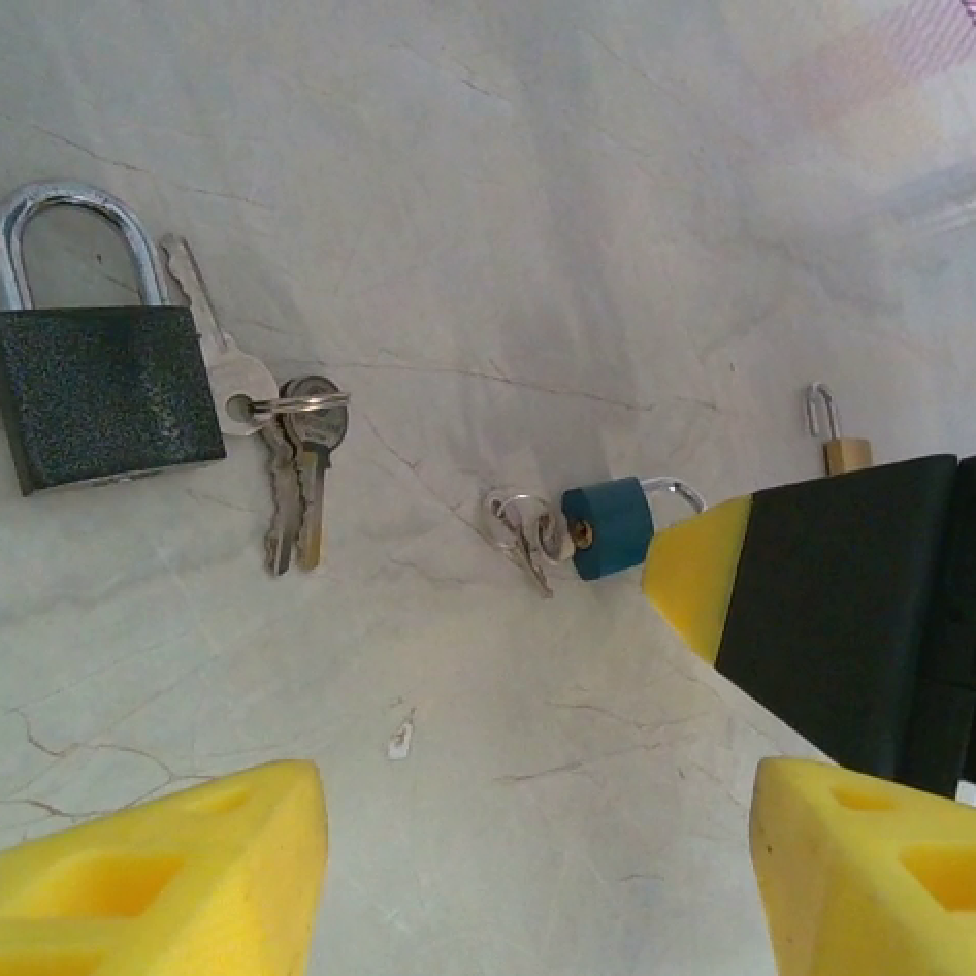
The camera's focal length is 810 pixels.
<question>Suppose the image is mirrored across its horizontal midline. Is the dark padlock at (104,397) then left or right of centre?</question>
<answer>left</answer>
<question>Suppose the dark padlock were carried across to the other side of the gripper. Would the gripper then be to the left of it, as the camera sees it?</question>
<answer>yes</answer>
